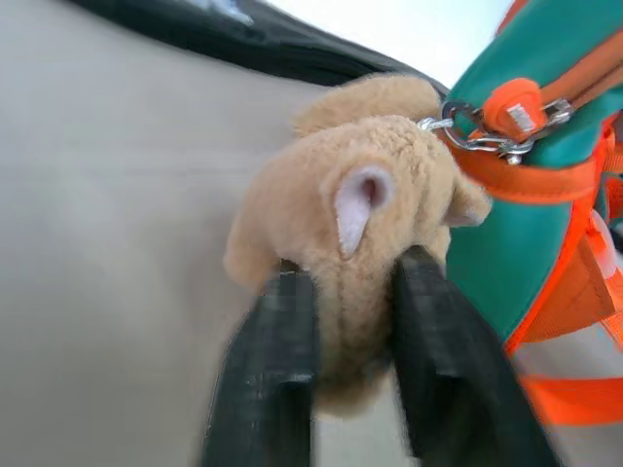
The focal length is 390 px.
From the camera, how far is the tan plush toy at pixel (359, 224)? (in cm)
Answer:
~7.7 cm
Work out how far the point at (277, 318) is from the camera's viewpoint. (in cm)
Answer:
~6.7 cm
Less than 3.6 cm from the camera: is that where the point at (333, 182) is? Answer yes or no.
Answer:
no
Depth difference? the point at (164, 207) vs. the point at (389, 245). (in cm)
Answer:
~13.0 cm
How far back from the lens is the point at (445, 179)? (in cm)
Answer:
~8.9 cm
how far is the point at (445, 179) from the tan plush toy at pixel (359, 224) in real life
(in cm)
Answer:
~2.7 cm
